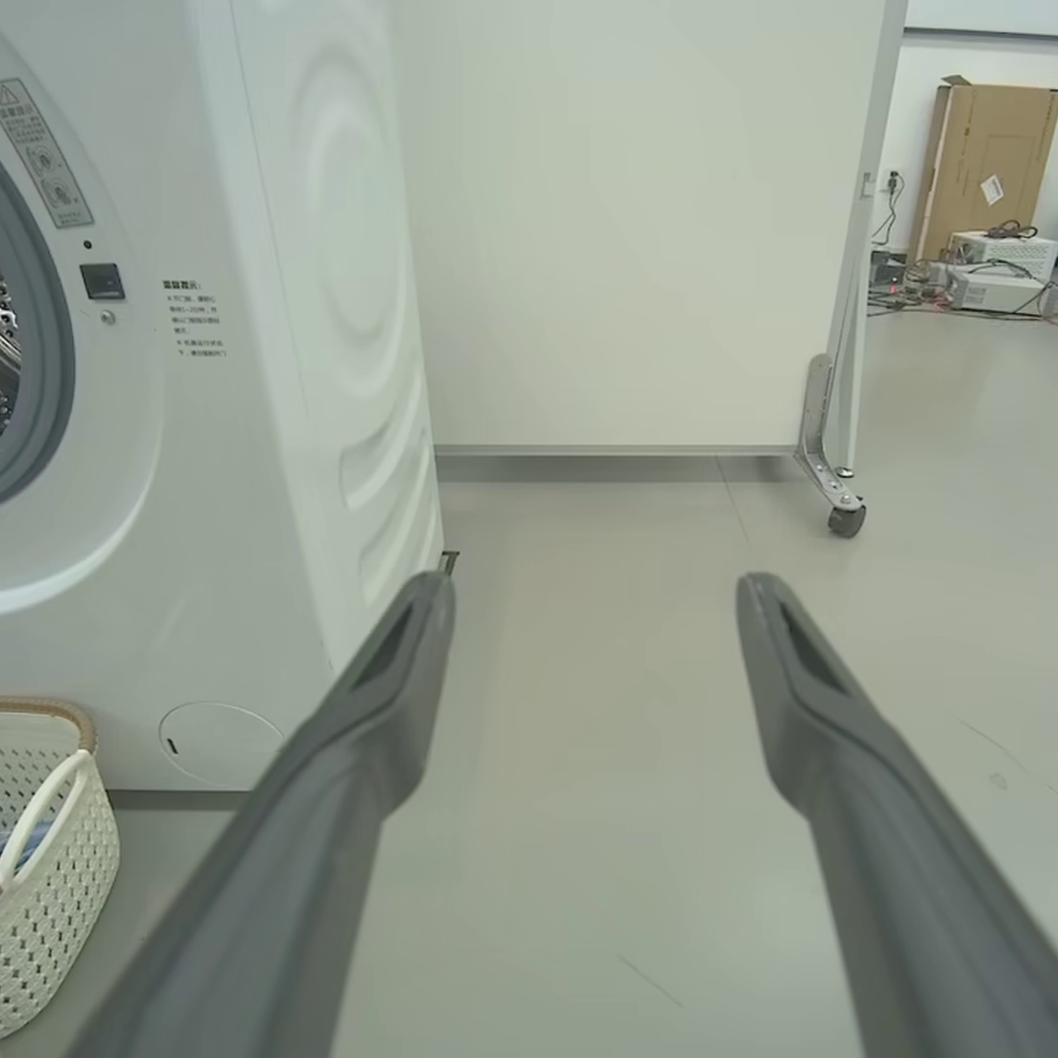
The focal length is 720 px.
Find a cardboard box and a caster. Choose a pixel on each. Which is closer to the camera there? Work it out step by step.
Cardboard box: at (995, 119), depth ≈ 260.2 cm
Caster: at (844, 519), depth ≈ 108.2 cm
Comparison: 108.2 < 260.2
Closer to the camera: caster
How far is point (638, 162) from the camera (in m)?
0.958
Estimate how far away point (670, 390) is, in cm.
113.7
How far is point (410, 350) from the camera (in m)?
0.834
